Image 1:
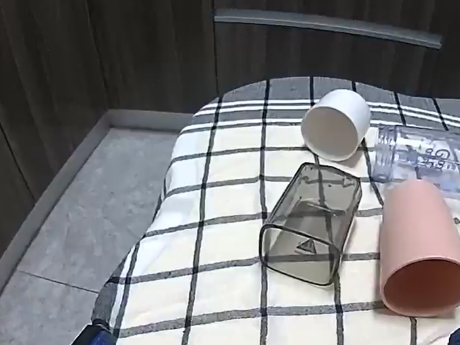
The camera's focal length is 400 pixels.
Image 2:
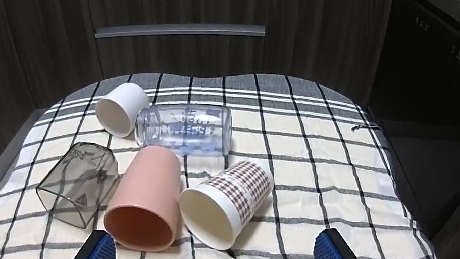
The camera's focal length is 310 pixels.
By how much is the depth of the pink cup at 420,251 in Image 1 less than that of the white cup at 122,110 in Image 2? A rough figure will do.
6 inches

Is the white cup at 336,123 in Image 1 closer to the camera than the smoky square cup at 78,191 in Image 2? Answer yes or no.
no

